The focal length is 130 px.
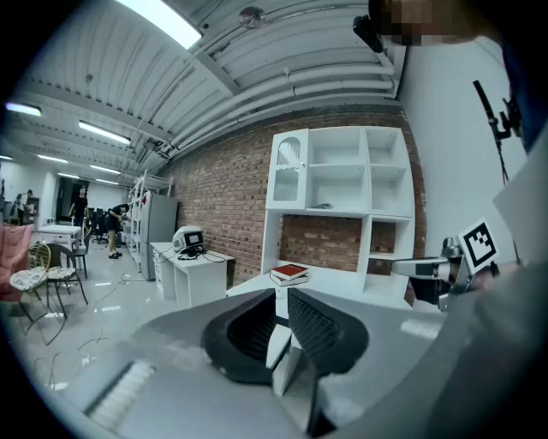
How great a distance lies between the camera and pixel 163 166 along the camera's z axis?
2.637 meters

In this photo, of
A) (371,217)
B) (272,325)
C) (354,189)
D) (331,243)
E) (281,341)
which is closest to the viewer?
(272,325)

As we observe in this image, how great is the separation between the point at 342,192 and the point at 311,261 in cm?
62.7

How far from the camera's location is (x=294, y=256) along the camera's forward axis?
3.750 ft

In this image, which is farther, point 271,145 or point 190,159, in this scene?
point 190,159

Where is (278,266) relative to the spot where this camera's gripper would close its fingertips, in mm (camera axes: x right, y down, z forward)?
(7, 334, 1002)

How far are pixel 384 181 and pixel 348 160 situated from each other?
13.16 inches

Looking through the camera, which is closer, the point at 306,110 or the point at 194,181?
the point at 306,110

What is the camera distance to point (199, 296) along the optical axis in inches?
39.54

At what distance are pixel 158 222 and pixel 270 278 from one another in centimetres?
210.8

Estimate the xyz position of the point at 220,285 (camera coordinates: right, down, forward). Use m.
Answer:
(-0.602, 0.676, 1.236)

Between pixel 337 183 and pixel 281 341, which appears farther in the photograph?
pixel 337 183

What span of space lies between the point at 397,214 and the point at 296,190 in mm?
649

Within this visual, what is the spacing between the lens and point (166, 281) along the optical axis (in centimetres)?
129.4

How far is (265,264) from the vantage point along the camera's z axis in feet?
3.144

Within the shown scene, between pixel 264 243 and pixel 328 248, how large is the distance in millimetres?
532

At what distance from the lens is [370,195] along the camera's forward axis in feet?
2.191

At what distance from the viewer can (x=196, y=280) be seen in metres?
0.984

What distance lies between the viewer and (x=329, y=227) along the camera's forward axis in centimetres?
103.2

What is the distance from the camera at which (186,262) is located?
0.979 metres

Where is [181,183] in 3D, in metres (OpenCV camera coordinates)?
(-1.842, -0.743, 2.101)

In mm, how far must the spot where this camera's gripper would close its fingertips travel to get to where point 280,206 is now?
796

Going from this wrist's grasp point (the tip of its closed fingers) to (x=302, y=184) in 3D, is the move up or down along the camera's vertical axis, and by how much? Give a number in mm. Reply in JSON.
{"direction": "up", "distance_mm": 303}

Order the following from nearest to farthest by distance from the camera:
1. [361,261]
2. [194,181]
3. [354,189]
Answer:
[361,261] < [354,189] < [194,181]

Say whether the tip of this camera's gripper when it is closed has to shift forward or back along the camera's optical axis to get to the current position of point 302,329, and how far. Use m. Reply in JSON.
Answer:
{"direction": "back", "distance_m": 0.024}

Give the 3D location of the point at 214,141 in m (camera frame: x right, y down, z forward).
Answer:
(-1.010, -1.305, 1.776)

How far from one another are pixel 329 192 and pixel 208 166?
177.3 centimetres
